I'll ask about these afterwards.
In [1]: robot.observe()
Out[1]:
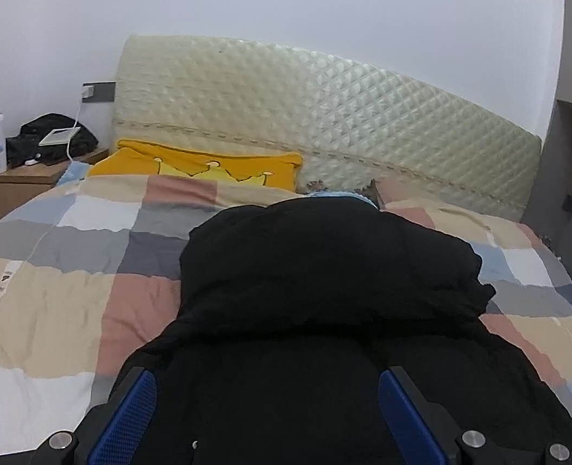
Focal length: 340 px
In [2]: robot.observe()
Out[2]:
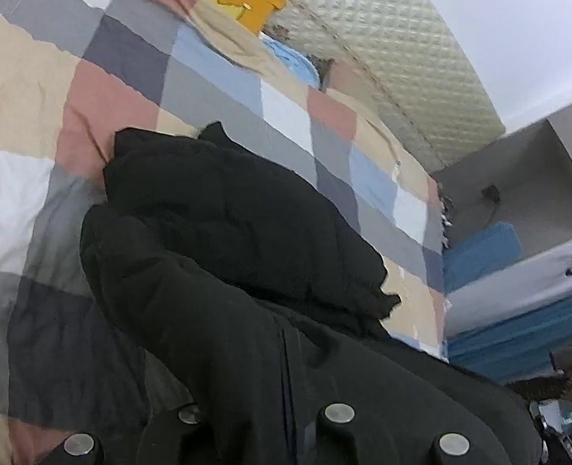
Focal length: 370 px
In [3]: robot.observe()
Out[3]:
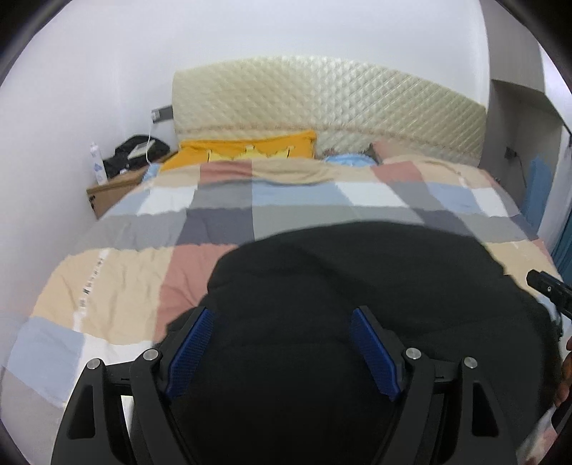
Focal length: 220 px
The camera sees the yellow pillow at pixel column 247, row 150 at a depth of 77.4 centimeters.
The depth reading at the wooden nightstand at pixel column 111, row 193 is 79.4 centimeters.
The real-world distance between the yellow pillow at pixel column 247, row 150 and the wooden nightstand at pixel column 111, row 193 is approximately 69.9 centimeters.
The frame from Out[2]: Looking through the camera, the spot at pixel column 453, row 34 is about 120.7 centimeters away.
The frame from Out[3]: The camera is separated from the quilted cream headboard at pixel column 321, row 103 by 83.1 centimeters.
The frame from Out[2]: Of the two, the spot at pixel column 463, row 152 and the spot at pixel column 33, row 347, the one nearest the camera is the spot at pixel column 33, row 347.
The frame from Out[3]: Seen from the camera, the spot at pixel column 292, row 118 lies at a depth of 87.8 centimeters.
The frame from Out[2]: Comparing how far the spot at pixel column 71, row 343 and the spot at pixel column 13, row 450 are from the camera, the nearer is the spot at pixel column 13, row 450.
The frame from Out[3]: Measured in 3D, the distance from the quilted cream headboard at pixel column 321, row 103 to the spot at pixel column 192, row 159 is 61.8 centimeters.
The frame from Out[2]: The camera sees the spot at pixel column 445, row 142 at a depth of 153.5 centimeters.
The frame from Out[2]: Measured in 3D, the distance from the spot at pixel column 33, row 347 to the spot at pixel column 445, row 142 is 165.3 centimeters.
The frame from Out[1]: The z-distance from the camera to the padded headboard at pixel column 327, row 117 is 112.7 centimeters.
